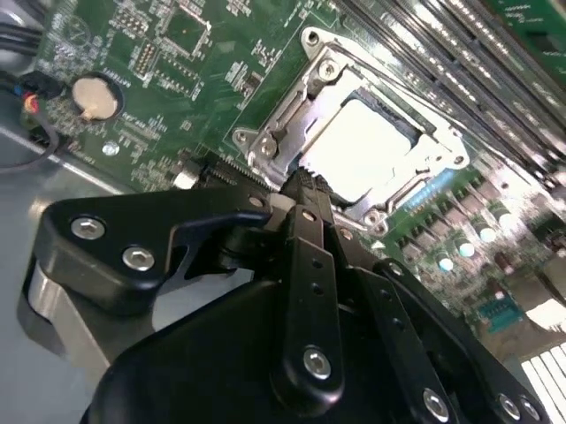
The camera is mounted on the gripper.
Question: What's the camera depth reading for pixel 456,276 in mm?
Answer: Approximately 221 mm.

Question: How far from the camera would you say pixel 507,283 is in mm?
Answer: Its depth is about 216 mm.

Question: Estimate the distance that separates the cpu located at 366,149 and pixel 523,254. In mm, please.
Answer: Close to 125 mm.

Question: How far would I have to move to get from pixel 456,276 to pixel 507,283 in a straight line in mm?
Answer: About 30 mm, straight-line.

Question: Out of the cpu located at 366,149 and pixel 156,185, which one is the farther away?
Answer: The more distant is pixel 156,185.

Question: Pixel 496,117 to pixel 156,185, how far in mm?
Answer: I get 174 mm.

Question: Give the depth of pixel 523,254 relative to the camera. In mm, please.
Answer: I'd say 208 mm.

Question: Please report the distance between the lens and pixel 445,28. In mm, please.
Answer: It's roughly 141 mm from the lens.

